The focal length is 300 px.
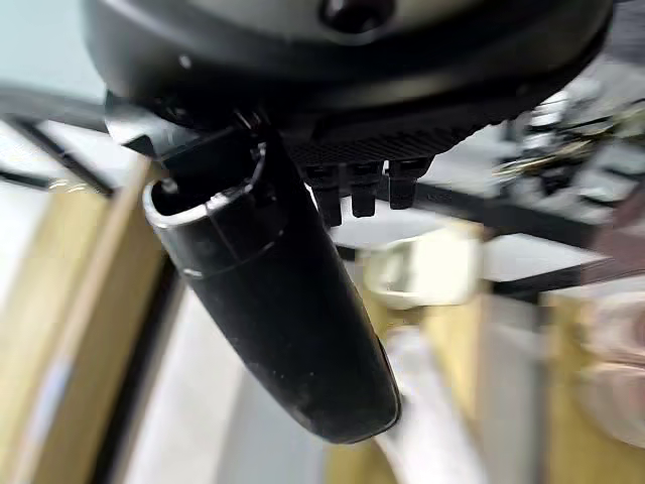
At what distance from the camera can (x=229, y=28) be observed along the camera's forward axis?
3.8cm

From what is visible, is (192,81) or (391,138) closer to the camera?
(192,81)

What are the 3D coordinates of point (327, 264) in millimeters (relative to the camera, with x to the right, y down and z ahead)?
(1, 3, 72)

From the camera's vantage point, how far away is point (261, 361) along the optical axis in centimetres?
7.5

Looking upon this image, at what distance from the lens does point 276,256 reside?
6.2 centimetres

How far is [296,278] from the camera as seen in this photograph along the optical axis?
6.6 centimetres

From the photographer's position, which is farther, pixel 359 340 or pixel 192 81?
pixel 359 340

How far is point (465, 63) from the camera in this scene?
4.6 cm

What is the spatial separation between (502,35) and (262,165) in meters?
0.042

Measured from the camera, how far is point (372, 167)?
0.394 ft

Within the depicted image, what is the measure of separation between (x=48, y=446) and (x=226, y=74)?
1.202 ft

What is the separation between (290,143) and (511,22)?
4.0cm

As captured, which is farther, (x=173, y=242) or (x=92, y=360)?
(x=92, y=360)

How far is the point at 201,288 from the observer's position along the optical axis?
0.210 ft

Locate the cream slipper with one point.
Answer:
(417,267)

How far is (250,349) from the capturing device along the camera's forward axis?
0.240 feet

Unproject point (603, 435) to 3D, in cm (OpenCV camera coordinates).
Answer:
(44.9, 29.3, 47.4)

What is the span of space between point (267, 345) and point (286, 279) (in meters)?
0.018
